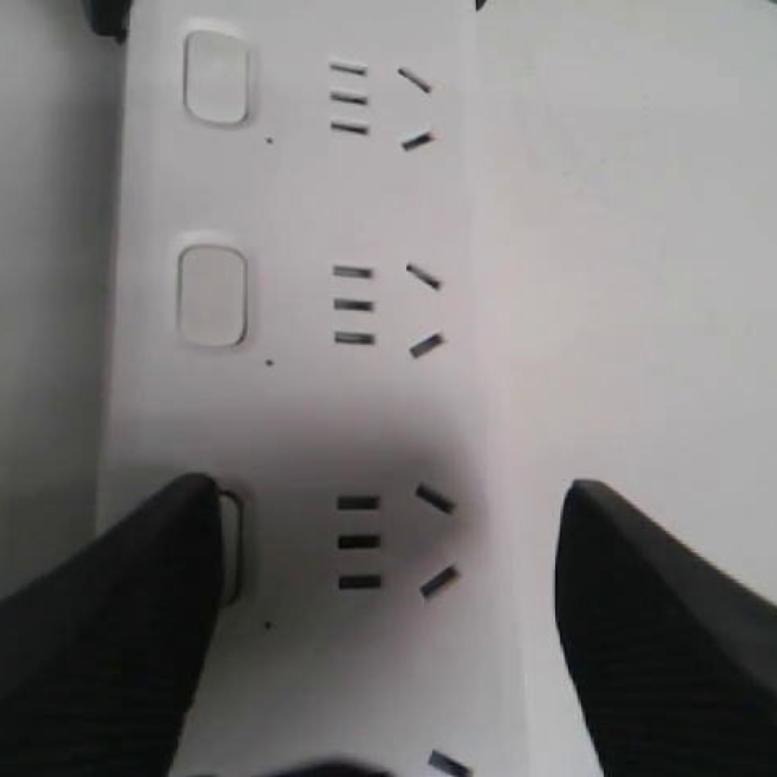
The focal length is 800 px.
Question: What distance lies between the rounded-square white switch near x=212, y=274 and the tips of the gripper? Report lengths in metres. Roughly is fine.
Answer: That's about 0.05 m.

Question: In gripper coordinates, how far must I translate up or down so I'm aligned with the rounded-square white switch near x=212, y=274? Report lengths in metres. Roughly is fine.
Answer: Shift 0.04 m up.

